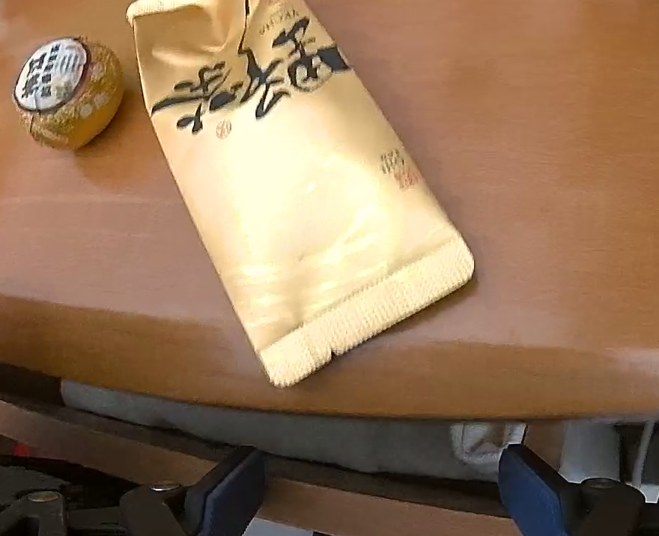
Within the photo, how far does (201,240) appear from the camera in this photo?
155 mm

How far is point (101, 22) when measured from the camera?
0.213 metres

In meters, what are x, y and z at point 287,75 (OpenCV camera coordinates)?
(-0.011, -0.049, 0.137)

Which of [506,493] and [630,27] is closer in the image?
[506,493]

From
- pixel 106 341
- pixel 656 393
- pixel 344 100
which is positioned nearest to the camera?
pixel 656 393

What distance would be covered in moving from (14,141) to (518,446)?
0.714 feet

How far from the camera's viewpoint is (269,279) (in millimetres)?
132

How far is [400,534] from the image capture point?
0.412ft

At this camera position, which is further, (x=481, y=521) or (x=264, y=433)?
(x=264, y=433)

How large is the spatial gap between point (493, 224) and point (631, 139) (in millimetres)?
44

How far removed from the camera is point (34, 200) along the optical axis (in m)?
0.187

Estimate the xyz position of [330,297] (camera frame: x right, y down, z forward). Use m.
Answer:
(0.000, 0.007, 0.128)

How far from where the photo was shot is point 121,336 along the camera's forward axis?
155 mm

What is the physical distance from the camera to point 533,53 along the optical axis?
143 mm

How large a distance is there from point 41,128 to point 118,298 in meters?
0.064

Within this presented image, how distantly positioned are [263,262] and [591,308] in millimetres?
77

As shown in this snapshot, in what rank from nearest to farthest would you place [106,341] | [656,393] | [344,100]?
1. [656,393]
2. [344,100]
3. [106,341]

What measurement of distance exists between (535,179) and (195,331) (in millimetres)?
96

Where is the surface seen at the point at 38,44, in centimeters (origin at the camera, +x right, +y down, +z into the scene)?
(-14.0, -10.9, 22.7)

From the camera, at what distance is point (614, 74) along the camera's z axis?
0.134 metres

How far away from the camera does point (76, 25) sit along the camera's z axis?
0.221 meters

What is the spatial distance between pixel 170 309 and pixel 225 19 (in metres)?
0.087

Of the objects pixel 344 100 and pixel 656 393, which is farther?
pixel 344 100
